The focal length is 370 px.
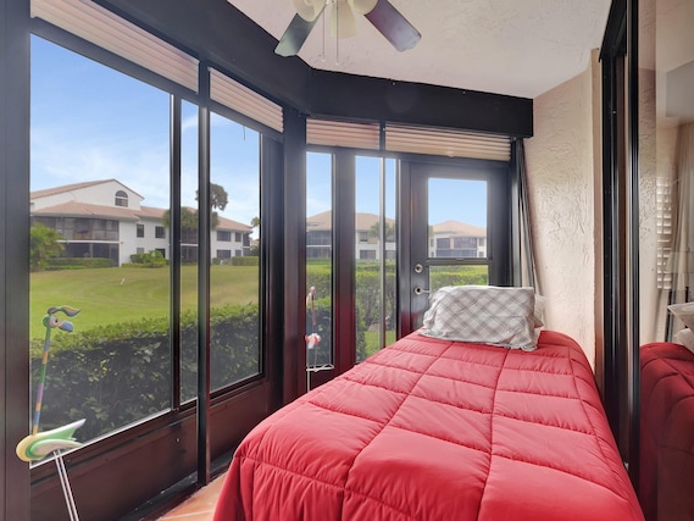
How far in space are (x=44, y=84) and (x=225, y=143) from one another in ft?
3.04

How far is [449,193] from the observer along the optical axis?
10.3ft

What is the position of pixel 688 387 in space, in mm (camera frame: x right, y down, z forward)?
(770, 286, 830)

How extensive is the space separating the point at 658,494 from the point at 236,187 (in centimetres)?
236

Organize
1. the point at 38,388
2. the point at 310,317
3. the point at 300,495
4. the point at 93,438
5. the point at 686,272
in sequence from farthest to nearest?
1. the point at 310,317
2. the point at 93,438
3. the point at 38,388
4. the point at 300,495
5. the point at 686,272

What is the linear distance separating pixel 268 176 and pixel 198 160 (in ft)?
2.02

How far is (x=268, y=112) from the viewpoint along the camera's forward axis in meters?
2.38

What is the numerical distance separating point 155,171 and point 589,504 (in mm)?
2113

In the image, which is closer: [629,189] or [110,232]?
[629,189]

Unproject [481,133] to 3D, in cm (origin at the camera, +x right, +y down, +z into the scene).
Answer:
(110, -104, 300)

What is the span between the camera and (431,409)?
4.32 feet

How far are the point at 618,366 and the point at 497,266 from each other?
1.41m

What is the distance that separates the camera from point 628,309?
1.50 meters

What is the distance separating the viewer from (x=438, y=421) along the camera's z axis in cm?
123

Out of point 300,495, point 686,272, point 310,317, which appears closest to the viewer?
point 686,272

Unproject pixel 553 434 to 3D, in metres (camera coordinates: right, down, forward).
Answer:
(0.63, 0.54, 1.13)

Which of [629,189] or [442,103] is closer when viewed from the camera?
[629,189]

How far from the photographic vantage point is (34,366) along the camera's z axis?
4.68 feet

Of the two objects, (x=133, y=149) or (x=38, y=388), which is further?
(x=133, y=149)

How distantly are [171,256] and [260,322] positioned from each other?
82cm

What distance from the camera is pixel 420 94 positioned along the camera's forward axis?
287 centimetres

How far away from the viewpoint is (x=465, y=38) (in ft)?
7.36

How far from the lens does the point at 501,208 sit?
10.4 feet
